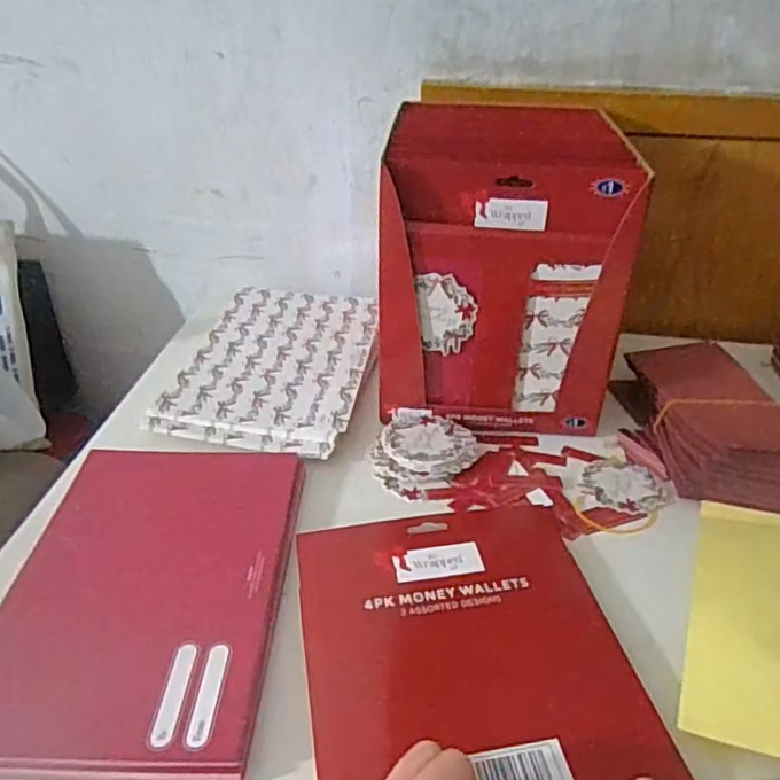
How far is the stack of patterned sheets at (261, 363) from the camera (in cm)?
70.8
